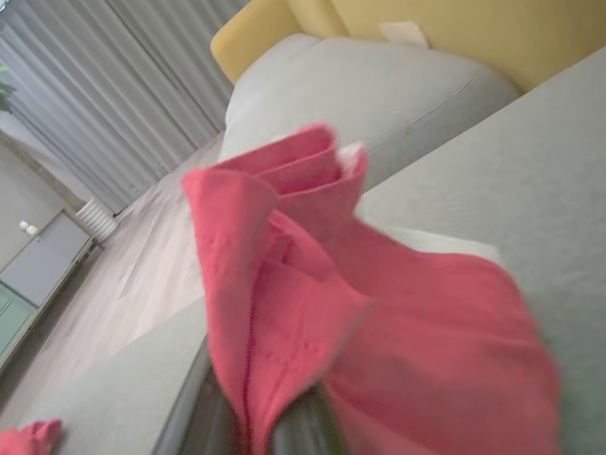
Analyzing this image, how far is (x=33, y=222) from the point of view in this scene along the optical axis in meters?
2.740

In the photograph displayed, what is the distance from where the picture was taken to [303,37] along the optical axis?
1912 mm

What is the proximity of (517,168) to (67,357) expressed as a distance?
1.960 meters

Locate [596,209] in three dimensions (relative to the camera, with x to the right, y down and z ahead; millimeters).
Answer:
(157, -9, 206)

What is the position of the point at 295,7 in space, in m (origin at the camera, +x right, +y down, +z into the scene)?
(-0.053, -1.294, 2.135)

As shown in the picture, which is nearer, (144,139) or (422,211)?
(422,211)

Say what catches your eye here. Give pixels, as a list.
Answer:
- red cloth (361,327)

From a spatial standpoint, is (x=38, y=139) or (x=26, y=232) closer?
(x=26, y=232)

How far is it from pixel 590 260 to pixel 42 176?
3712mm

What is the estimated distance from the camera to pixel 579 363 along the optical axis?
0.153 metres

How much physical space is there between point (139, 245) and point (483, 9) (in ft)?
7.346

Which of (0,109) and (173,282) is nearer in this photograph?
(173,282)

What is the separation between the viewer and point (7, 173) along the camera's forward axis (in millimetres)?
2759

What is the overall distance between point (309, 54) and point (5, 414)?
7.180 ft

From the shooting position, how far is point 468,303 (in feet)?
0.515

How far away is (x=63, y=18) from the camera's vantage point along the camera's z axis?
9.594ft

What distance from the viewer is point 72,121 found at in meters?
3.320

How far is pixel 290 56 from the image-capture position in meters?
1.644
